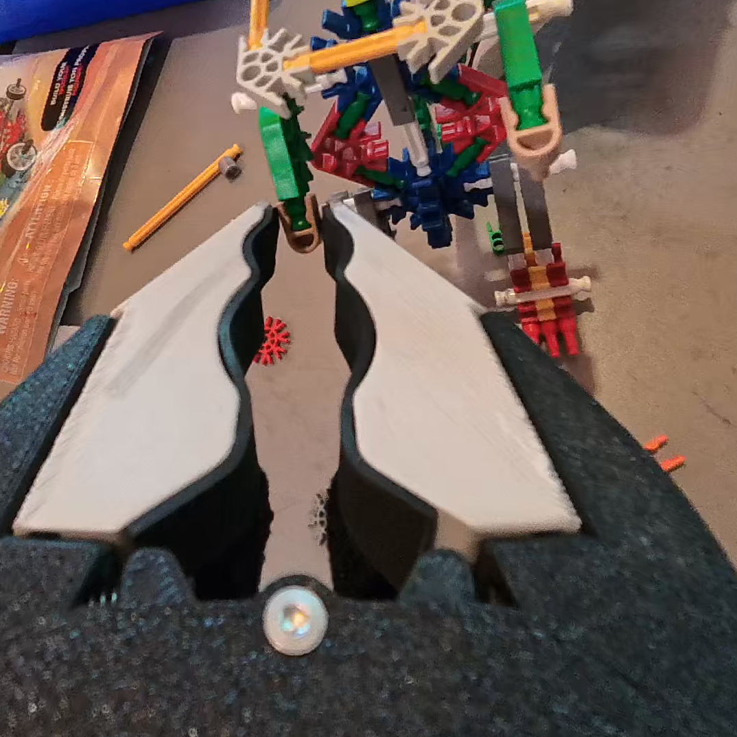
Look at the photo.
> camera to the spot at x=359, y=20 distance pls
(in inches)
Around 4.6 in.
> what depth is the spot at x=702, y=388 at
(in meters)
That's 0.209 m.
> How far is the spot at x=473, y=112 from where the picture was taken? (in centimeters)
Maybe 14.5 cm.
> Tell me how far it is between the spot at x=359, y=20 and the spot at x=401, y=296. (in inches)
My estimate is 2.8 in.
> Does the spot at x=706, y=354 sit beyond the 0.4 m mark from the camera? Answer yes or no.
No
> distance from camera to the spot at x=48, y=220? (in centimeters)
I'd estimate 29.8 cm.
